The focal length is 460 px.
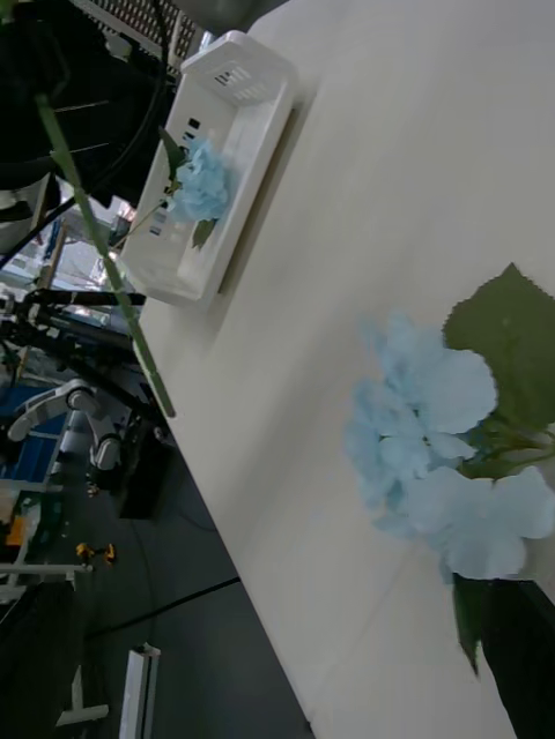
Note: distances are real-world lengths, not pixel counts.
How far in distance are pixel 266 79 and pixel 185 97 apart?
21.9cm

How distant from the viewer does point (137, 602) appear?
101.32 inches

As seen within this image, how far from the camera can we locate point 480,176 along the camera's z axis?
1.154ft

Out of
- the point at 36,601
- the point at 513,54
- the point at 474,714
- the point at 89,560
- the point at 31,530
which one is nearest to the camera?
the point at 36,601

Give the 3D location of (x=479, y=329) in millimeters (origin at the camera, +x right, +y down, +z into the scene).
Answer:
(143, -29, 313)

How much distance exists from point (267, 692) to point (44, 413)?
5.750 feet

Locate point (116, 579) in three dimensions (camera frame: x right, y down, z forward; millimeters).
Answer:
(-1002, 1345, 2912)

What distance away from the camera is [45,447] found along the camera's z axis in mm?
4901

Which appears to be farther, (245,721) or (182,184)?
(245,721)

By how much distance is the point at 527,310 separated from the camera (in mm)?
289

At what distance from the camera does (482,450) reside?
275mm

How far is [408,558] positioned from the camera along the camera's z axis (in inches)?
12.70

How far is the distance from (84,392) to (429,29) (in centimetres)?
247.3

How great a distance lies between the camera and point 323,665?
1.192ft

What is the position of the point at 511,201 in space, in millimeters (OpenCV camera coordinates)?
(172, -122, 323)

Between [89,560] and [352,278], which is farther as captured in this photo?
[89,560]

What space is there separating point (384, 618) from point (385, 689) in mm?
45

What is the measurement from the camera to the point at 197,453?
648 mm

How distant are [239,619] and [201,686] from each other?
1.286ft

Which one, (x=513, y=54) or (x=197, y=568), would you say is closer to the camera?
(x=513, y=54)

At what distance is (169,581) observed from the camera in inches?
90.65

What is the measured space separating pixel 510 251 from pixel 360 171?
226 millimetres

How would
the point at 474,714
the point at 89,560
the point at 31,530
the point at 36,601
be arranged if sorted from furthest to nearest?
the point at 31,530 → the point at 89,560 → the point at 474,714 → the point at 36,601
